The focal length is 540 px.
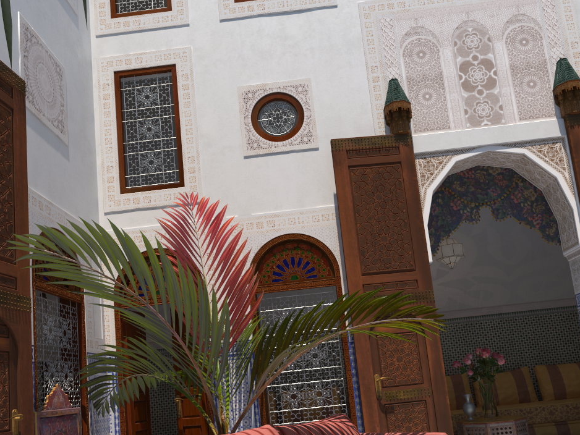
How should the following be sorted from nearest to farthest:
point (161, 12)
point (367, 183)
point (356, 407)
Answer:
point (356, 407) < point (367, 183) < point (161, 12)

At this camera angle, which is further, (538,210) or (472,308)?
(472,308)

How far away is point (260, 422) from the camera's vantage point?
11.5 ft

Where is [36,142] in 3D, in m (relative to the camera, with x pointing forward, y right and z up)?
(3.22, -1.45, 0.42)

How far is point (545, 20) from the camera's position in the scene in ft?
13.9

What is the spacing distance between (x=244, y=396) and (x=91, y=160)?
201 centimetres

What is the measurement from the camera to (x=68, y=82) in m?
3.84

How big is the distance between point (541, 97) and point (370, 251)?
5.55 feet

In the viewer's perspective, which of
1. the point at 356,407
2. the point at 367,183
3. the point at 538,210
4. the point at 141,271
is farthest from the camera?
the point at 538,210

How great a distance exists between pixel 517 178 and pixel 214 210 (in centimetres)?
236

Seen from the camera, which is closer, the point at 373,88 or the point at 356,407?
the point at 356,407

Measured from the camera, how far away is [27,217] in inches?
107

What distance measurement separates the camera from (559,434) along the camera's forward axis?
15.7 ft

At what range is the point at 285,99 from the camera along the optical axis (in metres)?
4.17

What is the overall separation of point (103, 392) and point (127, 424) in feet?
1.36

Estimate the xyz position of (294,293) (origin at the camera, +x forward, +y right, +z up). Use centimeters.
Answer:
(605, 5, -86)

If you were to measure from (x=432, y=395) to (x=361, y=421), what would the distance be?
50 cm

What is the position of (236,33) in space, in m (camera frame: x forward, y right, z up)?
(4.36, -0.40, 1.37)

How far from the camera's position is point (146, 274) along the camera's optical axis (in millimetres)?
2440

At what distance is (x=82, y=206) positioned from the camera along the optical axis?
12.2 feet

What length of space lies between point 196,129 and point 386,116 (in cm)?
138

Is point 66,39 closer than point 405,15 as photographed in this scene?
Yes

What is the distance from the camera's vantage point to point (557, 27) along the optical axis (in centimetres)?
420
